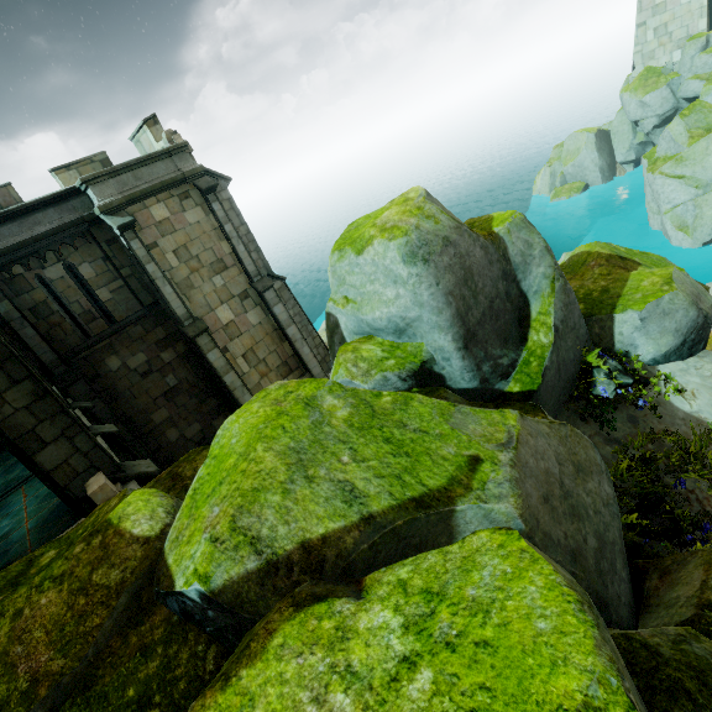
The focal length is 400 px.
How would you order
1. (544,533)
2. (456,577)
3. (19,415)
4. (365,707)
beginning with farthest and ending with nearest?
(19,415), (544,533), (456,577), (365,707)

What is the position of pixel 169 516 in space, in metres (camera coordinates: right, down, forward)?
(-1.88, 1.61, 4.06)

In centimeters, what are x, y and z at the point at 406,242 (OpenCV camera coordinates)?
(68, -155, 532)

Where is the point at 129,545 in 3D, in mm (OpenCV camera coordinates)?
(-2087, 1737, 3711)

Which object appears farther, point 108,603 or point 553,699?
point 108,603

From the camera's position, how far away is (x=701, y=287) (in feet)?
24.7

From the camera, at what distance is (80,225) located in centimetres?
1432

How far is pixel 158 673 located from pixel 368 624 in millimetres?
1861

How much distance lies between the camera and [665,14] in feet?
115

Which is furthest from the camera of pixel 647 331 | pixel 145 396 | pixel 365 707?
pixel 145 396

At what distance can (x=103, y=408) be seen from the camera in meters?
14.9

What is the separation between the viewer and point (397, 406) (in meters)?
3.90

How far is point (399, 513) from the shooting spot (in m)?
3.05

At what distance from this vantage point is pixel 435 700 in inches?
64.2

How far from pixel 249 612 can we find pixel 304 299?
7472cm

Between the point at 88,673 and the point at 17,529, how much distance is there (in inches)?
248

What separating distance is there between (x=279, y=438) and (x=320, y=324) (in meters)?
37.7

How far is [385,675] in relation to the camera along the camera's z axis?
71.7 inches

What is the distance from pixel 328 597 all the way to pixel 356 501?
79cm

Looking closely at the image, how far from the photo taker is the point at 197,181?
16003 mm

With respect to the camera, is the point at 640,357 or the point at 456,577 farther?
the point at 640,357

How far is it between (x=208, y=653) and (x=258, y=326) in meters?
16.1
